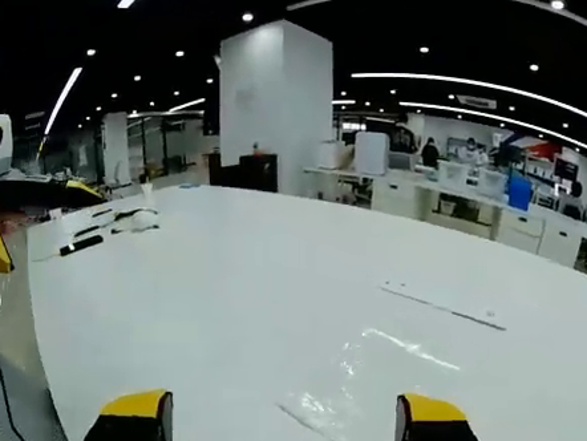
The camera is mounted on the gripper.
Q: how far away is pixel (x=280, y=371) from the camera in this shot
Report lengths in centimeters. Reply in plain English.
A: The distance between the lens and pixel (x=280, y=371) is 32.3 centimeters.
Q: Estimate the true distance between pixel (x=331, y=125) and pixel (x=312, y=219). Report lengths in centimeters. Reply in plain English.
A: The distance separating pixel (x=331, y=125) and pixel (x=312, y=219) is roughly 268.0 centimeters.
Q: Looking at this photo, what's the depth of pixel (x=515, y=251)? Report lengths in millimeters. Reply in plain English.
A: From the viewpoint of this photo, pixel (x=515, y=251) is 795 millimeters away.
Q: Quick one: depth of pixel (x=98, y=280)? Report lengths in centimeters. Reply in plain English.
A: From the lens, pixel (x=98, y=280) is about 52.6 centimeters away.
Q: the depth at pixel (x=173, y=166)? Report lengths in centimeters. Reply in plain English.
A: The camera sees pixel (x=173, y=166) at a depth of 606.8 centimeters.
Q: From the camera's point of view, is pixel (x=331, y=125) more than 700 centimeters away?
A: no
